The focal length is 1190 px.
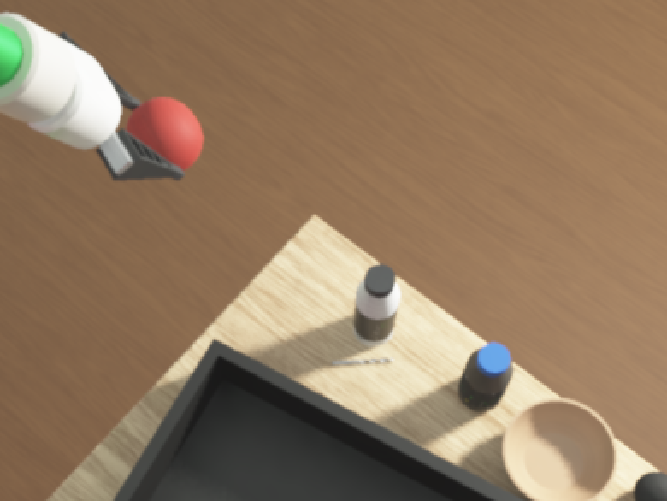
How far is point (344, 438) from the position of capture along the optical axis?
3.890 feet

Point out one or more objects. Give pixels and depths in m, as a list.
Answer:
- bottle [486,378]: 1.151 m
- bowl [560,453]: 1.201 m

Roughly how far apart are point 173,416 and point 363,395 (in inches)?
8.13

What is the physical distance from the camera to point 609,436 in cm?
117.7

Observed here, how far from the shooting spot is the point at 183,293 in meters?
2.224

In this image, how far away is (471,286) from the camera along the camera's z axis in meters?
2.242

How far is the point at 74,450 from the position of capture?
2.089 metres

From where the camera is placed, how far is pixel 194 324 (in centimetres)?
219.8

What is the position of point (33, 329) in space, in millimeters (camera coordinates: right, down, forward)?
(-559, 146, 2187)

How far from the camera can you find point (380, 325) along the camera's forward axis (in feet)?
3.927

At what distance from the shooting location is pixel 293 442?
120.0 cm

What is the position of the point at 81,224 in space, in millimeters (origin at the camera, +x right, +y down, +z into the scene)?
(-487, -50, 2281)
